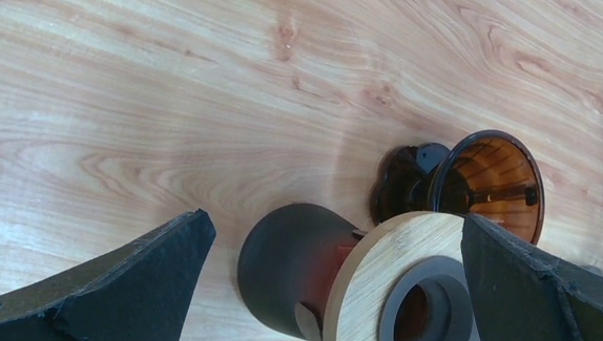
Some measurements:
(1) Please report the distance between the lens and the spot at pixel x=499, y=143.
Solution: 30.7 cm
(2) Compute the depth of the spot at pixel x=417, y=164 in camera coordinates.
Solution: 35.1 cm
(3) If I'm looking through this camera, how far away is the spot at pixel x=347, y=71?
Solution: 34.3 cm
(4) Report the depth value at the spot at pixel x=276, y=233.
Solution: 29.3 cm
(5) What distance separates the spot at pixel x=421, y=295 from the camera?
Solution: 21.7 cm
